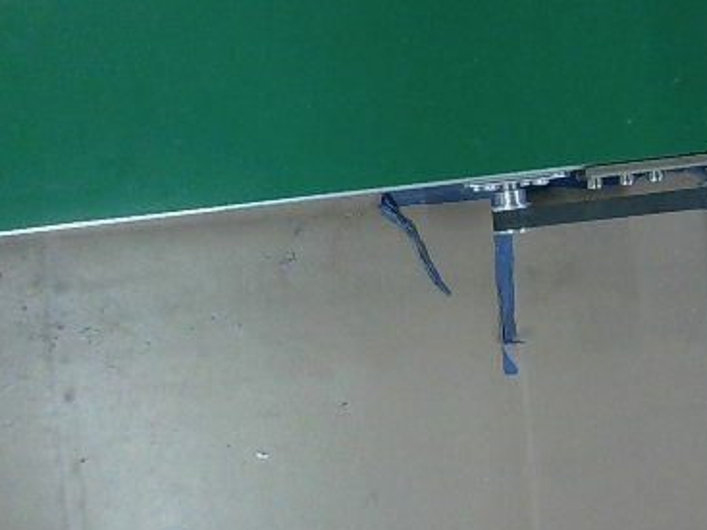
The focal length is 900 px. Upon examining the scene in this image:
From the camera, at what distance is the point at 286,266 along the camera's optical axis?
1.622 feet

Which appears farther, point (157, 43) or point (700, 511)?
point (700, 511)

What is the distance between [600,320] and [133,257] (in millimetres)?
258

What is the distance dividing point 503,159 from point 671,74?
8.7cm

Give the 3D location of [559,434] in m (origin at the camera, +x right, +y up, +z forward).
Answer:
(0.113, -0.093, 0.488)

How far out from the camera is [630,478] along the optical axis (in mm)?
486

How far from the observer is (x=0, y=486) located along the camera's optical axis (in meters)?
0.512

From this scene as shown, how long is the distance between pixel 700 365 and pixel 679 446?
4.6 cm

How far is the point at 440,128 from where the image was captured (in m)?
0.414

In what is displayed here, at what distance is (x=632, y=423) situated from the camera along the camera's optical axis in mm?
485

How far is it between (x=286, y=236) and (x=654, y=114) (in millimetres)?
204

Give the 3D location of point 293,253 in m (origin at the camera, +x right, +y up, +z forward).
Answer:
(-0.033, 0.006, 0.494)

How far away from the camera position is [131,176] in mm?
425

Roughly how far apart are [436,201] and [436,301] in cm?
5.5

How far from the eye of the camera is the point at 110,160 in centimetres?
42.6

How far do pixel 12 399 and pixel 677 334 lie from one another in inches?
14.44

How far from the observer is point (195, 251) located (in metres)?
0.497

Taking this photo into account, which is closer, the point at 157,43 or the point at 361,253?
the point at 157,43

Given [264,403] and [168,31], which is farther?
[264,403]

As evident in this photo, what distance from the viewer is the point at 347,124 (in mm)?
417

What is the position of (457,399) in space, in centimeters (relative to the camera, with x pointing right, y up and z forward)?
(5.7, -7.4, 49.1)
